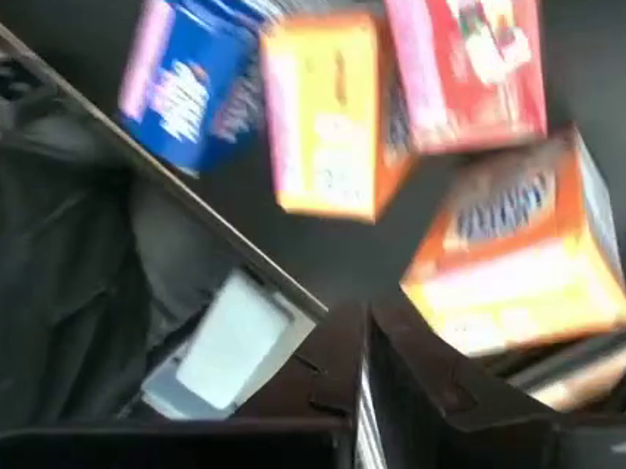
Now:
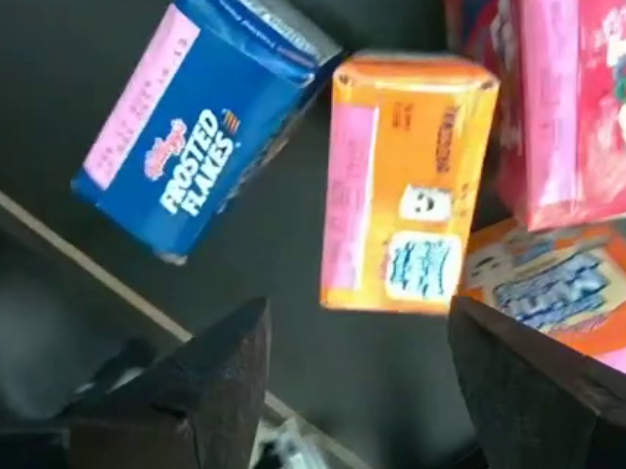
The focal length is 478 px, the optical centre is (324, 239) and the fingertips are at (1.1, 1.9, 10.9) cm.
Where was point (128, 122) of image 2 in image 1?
[142, 73]
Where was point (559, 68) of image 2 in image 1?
[410, 10]
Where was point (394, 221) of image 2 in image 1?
[315, 142]
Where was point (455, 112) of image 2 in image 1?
[342, 54]
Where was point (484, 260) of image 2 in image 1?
[472, 184]
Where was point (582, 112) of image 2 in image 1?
[437, 49]
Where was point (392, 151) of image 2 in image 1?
[306, 88]
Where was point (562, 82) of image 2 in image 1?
[416, 25]
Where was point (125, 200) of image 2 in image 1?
[151, 131]
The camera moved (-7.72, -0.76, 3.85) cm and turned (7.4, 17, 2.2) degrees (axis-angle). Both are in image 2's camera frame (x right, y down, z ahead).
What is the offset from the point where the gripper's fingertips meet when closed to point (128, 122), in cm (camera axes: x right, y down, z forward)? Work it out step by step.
In image 1: (142, 73)
Lens distortion: small
With the camera's turn undone = (142, 73) rotated by (-7.4, -17, -2.2) degrees = (-42, 128)
Disparity in x = -42 - 128 = -170 px
Pixels from centre = -42 - 324 = -366 px
Depth = (focal length * move right - pixels from centre * move ahead) / disparity = (478 * (-7.72) - (-366) * 3.85) / (-170) = (-3690.16 - (-1409.1)) / (-170) = -2281.06 / (-170) = 13.4 cm
Right of the camera = (x - centre x) * depth / focal length = (128 - 324) * 13.4 / 478 = -5.5 cm
Down from the camera = (y - centre y) * depth / focal length = (122 - 239) * 13.4 / 478 = -3.3 cm
From the fingertips = (right, down, depth) - fingertips = (-5.5, -3.3, 13.4) - (1.1, 1.9, 10.9) = (-6.6, -5.2, 2.5) cm
Between the fingers? no
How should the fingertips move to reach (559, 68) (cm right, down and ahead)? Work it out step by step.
In image 1: (410, 10)
Lens distortion: small
With the camera's turn undone = (410, 10) rotated by (-7.4, -17, -2.2) degrees = (259, 83)
Disparity in x = 259 - 559 = -300 px
Pixels from centre = 259 - 324 = -65 px
Depth = (focal length * move right - pixels from centre * move ahead) / disparity = (478 * (-7.72) - (-65) * 3.85) / (-300) = (-3690.16 - (-250.25)) / (-300) = -3439.91 / (-300) = 11.5 cm
Right of the camera = (x - centre x) * depth / focal length = (559 - 324) * 11.5 / 478 = 5.7 cm
Down from the camera = (y - centre y) * depth / focal length = (68 - 239) * 11.5 / 478 = -4.1 cm
From the fingertips = (right, down, depth) - fingertips = (5.7, -4.1, 11.5) - (1.1, 1.9, 10.9) = (4.6, -6.0, 0.6) cm
Between the fingers? no
